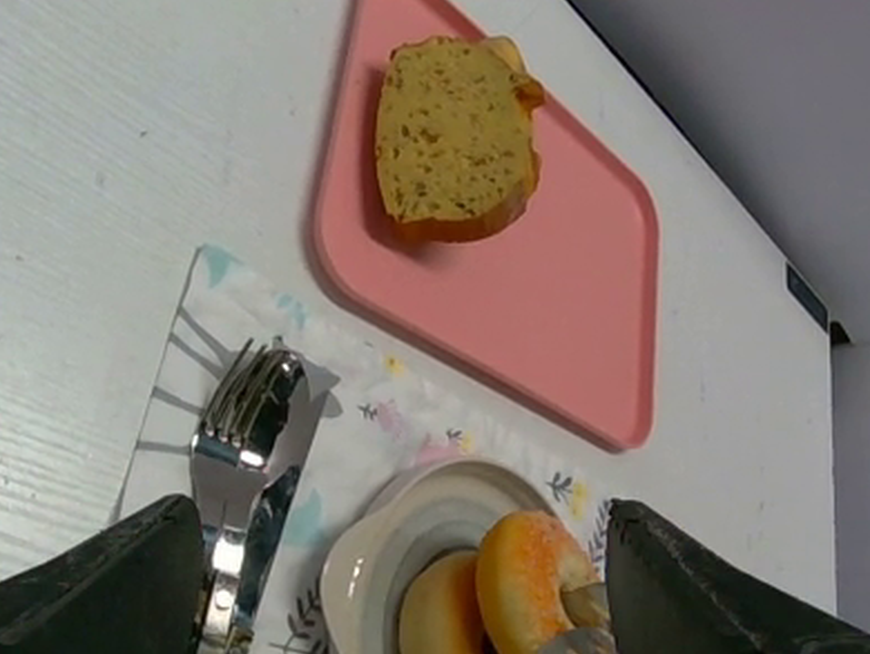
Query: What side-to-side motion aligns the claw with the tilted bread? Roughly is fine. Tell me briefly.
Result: 49 millimeters right to line up with the tilted bread.
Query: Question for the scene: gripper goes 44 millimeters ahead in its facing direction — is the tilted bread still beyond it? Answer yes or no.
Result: yes
